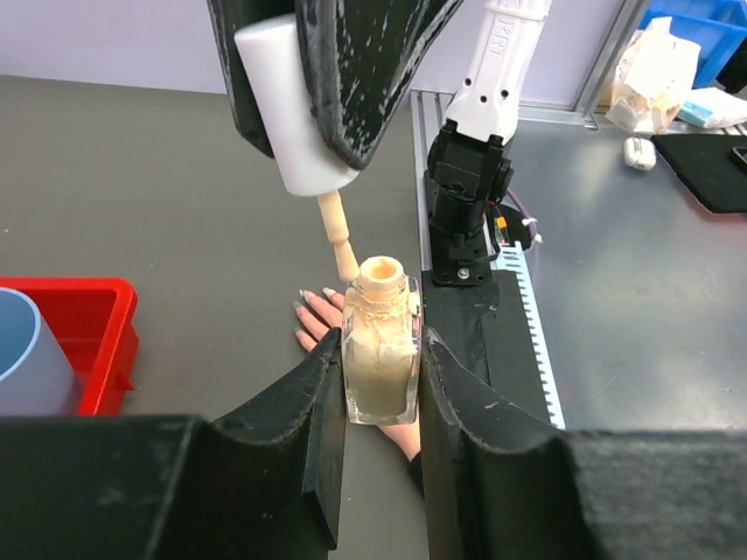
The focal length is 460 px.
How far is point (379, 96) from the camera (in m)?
0.08
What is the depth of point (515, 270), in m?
0.55
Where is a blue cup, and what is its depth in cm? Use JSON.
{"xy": [40, 384], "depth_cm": 31.0}
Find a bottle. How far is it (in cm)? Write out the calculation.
Pixel: (382, 315)
Endpoints: (342, 340), (420, 340)
Size in the image = 420 − 342 = 78 px
Real size ≈ 2.0 cm
Distance from the camera = focal length × real size / size in the image = 460 × 2.0 / 78 = 11.8 cm
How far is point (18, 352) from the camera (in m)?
0.36
